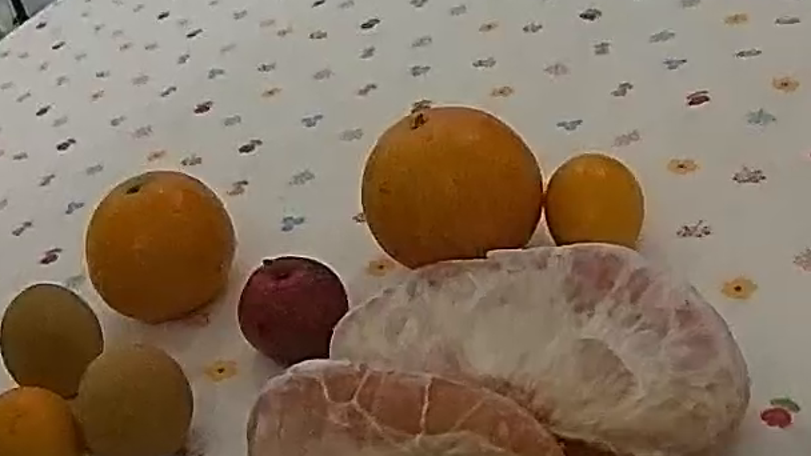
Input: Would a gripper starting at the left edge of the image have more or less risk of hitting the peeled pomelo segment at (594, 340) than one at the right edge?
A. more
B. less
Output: B.
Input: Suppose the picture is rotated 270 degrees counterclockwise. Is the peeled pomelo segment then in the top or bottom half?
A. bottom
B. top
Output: A.
